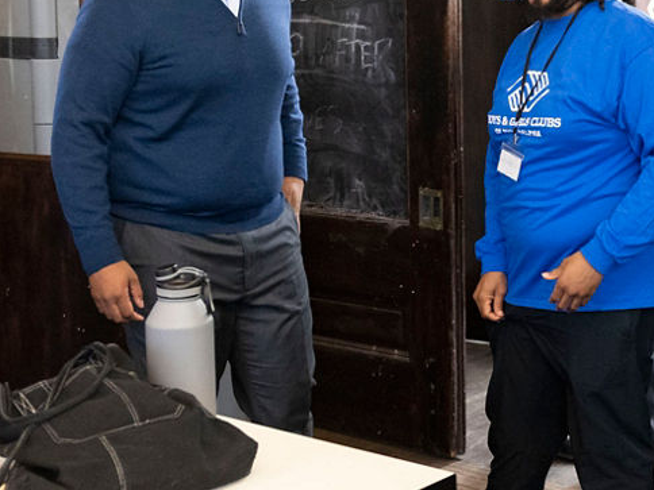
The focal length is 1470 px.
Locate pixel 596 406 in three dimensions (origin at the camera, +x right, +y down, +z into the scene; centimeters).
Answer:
(53, 32, 289)

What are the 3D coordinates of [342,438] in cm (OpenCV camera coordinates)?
(5, 57, 439)

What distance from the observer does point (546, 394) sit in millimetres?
3041

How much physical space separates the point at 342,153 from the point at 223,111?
1346 millimetres

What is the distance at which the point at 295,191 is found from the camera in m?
3.41

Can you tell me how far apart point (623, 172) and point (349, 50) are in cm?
160

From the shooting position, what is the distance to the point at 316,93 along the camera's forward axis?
438cm

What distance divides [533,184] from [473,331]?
9.73ft

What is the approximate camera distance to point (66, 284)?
3.92 metres

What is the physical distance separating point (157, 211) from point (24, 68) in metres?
1.20

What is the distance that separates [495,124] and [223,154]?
0.56 m

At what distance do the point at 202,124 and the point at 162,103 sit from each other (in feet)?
0.30

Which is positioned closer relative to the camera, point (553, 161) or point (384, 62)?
point (553, 161)

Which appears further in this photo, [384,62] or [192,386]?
[384,62]

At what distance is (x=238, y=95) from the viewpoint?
301 cm

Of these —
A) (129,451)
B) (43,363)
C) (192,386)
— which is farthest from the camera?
(43,363)

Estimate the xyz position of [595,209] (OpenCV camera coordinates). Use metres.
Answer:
(0.52, -0.07, 2.84)

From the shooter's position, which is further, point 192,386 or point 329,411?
point 329,411

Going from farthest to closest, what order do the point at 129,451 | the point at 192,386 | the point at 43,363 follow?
the point at 43,363 → the point at 192,386 → the point at 129,451

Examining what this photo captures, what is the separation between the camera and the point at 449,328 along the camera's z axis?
13.5ft

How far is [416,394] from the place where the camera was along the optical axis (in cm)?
423

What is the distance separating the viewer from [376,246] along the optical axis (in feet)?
13.9

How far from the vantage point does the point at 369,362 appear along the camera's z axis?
4316 mm
